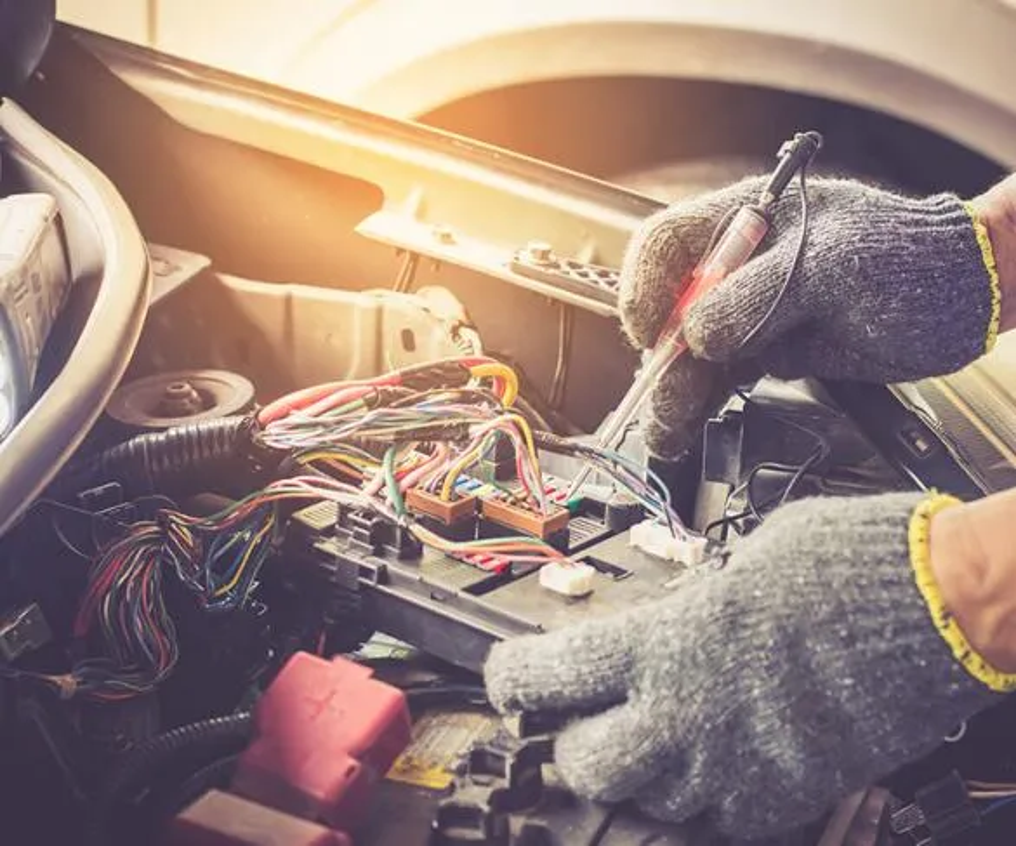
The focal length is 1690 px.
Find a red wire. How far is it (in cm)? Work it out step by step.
Pixel: (341, 386)
Endpoints: (257, 414), (495, 360)
Size in the image = √((495 − 257)² + (414 − 360)²) = 244 px
Actual size ≈ 11.9 cm
Distance from the camera = focal length × actual size ÷ size in the image = 1690 × 11.9 ÷ 244 = 82.4 cm
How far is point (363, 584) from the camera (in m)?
0.74
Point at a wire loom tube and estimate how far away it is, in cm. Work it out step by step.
Pixel: (160, 457)
Endpoints: (54, 487), (247, 433)
Size in the image = √((247 − 54)² + (487 − 433)²) = 200 px
Actual size ≈ 9.4 cm
Distance from the camera = focal length × actual size ÷ size in the image = 1690 × 9.4 ÷ 200 = 79.4 cm
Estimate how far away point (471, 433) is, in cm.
79.8
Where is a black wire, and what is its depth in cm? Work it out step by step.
Pixel: (792, 264)
Endpoints: (740, 350), (806, 162)
Size in the image = √((806 − 740)² + (350 − 162)²) = 199 px
Actual size ≈ 9.5 cm
Distance from the camera = focal length × actual size ÷ size in the image = 1690 × 9.5 ÷ 199 = 80.7 cm
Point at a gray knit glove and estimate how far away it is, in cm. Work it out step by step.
Pixel: (756, 674)
Endpoints: (499, 709), (933, 626)
Size in the image = √((933 − 499)² + (709 − 626)²) = 442 px
Actual size ≈ 16.7 cm
Distance from the camera = focal length × actual size ÷ size in the image = 1690 × 16.7 ÷ 442 = 63.9 cm
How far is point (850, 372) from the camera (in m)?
0.82
